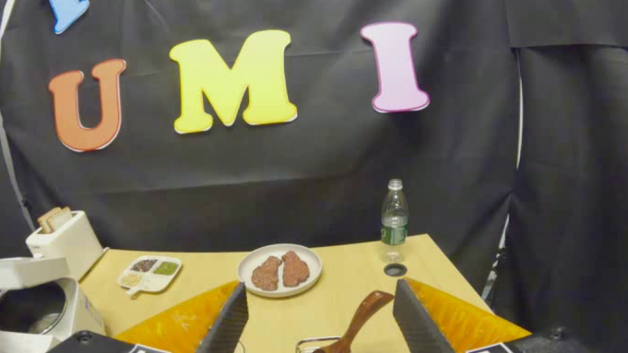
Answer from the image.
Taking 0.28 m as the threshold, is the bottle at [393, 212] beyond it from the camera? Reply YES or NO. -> YES
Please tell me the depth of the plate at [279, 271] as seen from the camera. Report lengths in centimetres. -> Maybe 66.4 cm.
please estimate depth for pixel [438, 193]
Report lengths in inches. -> 35.0 in from the camera.
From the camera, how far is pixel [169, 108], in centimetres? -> The depth is 77.8 cm.
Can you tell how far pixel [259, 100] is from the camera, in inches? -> Somewhere near 32.0 in.
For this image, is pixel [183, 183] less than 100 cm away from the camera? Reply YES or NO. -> YES
